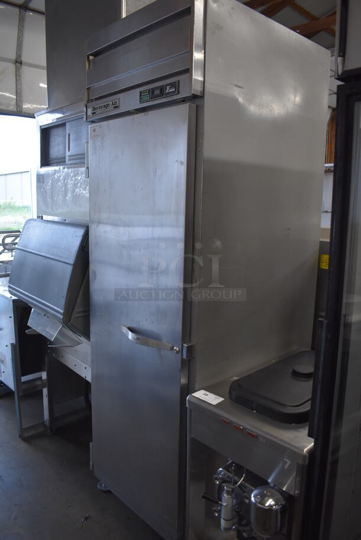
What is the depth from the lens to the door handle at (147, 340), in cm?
160.7
